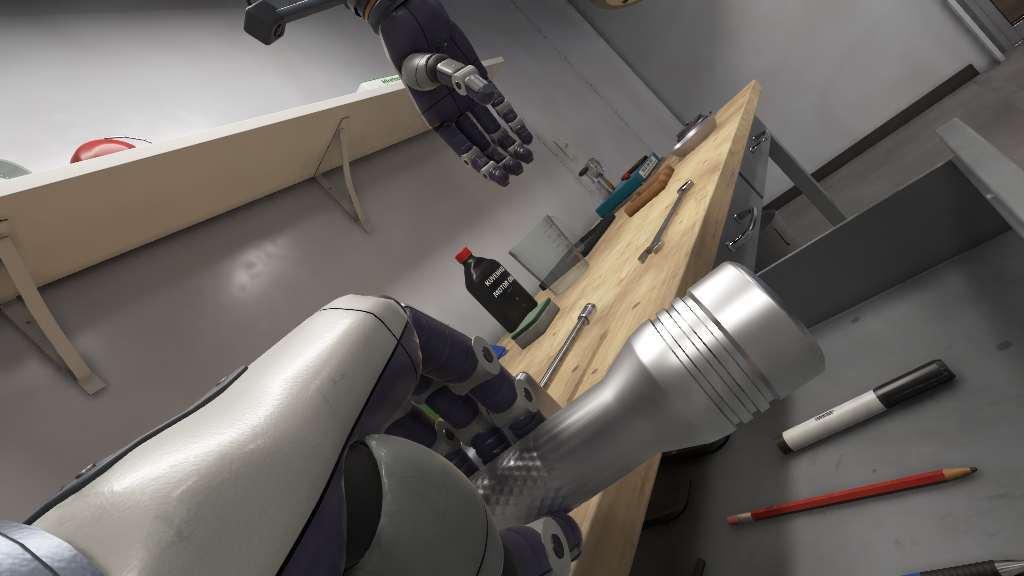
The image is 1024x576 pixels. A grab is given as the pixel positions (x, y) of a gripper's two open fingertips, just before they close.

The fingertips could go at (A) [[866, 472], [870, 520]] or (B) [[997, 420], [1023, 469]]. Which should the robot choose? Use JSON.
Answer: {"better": "A", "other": "misses"}

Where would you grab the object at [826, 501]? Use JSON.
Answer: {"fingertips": [[833, 524], [841, 479]]}

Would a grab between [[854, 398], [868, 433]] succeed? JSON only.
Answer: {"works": true}

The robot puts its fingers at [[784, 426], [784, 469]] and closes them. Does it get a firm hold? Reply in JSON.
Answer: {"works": false, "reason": "off_balance"}

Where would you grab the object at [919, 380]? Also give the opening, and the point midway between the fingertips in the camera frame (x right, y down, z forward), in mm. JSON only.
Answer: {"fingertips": [[846, 398], [880, 437]], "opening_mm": 60, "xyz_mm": [277, 102, 397]}

